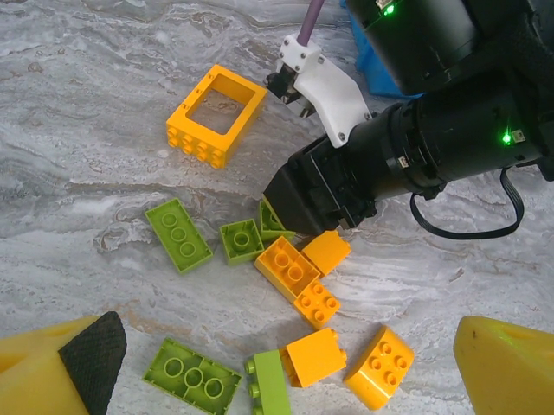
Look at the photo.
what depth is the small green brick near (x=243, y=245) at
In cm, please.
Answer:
Depth: 28.9 cm.
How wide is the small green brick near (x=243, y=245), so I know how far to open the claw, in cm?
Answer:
I'd say 3.2 cm.
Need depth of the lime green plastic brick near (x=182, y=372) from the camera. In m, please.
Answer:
Looks like 0.244 m.
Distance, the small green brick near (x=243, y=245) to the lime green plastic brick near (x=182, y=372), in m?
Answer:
About 0.106 m apart.
